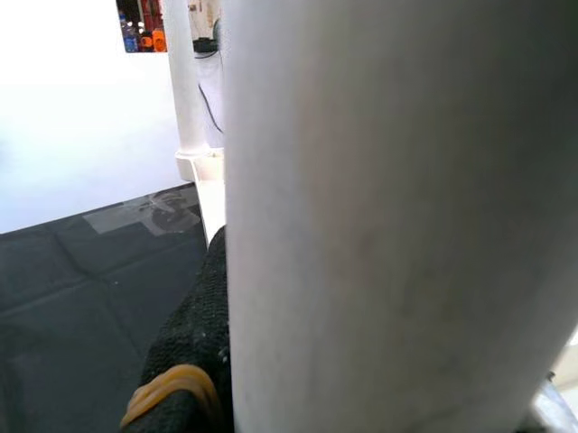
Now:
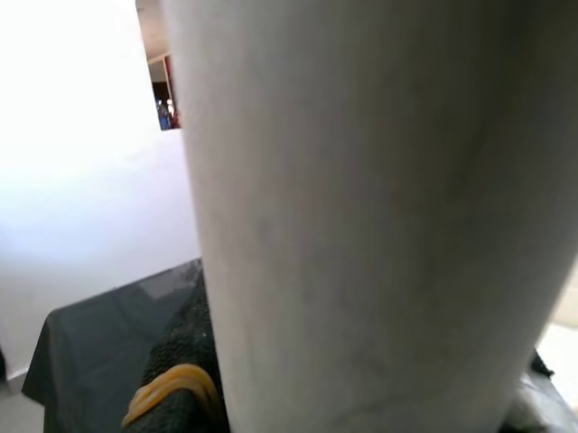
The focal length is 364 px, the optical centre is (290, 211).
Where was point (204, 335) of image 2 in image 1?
on the gripper
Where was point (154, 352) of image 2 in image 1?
on the gripper
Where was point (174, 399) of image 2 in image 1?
on the gripper
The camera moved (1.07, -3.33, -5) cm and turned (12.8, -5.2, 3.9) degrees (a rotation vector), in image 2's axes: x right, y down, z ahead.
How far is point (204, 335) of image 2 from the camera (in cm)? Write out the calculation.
Match in image 1: it moves with the camera, so can't triangulate
Depth ≈ 7.1 cm
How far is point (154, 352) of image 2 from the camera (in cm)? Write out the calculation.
Match in image 1: it moves with the camera, so can't triangulate
Depth ≈ 7.1 cm
